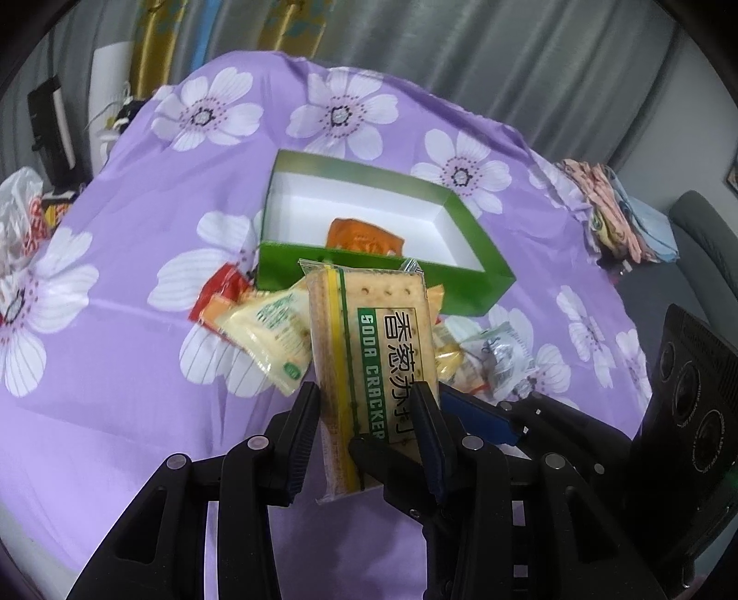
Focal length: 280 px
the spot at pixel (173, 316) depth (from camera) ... 19.9 centimeters.
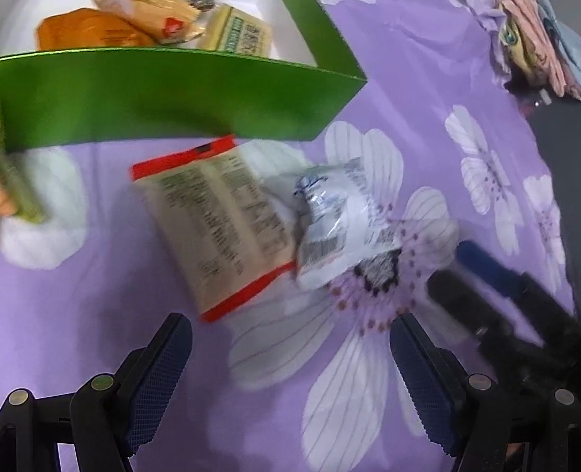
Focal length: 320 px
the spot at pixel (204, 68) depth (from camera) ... 13.7 centimeters.
